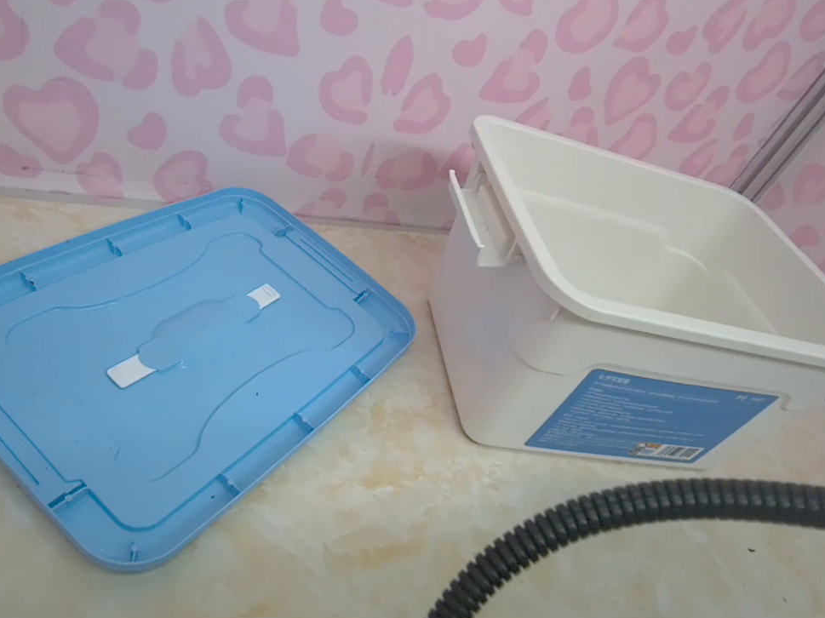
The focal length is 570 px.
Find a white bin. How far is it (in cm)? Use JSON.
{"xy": [638, 321], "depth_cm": 35.3}
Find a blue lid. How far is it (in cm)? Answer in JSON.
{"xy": [157, 353], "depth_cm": 42.8}
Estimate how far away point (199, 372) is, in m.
0.430
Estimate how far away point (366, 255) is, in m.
0.611
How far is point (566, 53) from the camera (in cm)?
61.9
